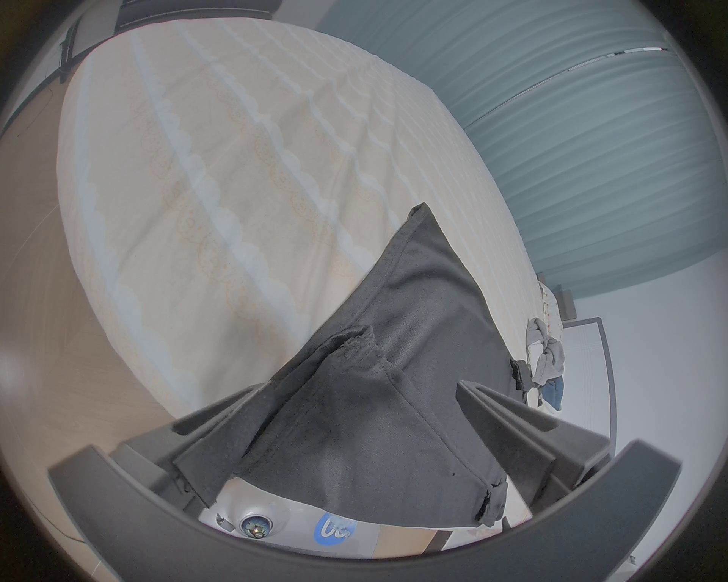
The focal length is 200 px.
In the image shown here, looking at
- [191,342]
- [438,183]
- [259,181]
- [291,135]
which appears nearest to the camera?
[191,342]

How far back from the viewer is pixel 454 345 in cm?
21.0

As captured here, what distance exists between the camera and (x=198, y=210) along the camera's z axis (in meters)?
0.09

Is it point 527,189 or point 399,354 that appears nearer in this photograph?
point 399,354

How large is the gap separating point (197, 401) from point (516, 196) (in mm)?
1731

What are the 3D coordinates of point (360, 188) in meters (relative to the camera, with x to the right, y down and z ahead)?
(-0.003, -0.104, 0.186)

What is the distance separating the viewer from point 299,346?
120mm

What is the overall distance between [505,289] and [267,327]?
0.55 metres

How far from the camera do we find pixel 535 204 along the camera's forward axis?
104.3 cm

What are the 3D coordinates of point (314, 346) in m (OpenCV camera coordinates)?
(-0.031, 0.035, 0.122)

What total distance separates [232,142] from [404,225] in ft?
0.59

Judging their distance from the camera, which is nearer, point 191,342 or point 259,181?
point 191,342

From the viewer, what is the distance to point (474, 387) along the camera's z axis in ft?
0.26

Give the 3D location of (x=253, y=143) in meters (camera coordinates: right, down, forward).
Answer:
(-0.088, -0.119, 0.123)

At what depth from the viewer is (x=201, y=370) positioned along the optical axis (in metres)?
0.08

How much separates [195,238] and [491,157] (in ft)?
5.40

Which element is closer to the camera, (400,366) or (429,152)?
(400,366)

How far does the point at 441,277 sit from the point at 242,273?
20.2 centimetres

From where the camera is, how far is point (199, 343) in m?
0.09

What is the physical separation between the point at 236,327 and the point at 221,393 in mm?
38

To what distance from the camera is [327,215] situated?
0.509ft

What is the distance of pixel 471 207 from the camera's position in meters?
0.41

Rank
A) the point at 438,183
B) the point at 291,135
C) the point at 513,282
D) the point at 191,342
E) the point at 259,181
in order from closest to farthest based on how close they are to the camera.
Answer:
the point at 191,342
the point at 259,181
the point at 291,135
the point at 438,183
the point at 513,282
